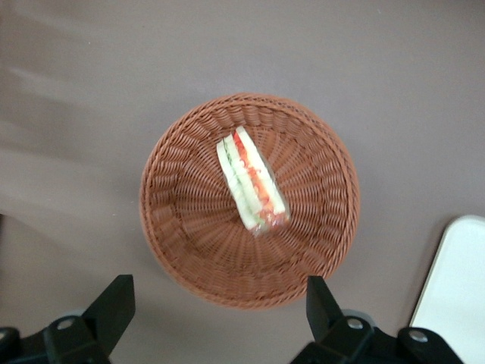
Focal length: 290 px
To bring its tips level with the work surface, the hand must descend 28 cm.
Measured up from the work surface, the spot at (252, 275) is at 2 cm.
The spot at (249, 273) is 2 cm above the work surface.
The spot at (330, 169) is 3 cm above the work surface.
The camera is 44 cm above the work surface.
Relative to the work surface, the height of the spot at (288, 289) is 5 cm.
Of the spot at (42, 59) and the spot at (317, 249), the spot at (317, 249) is higher.
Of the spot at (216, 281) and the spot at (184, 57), the spot at (216, 281) is higher.
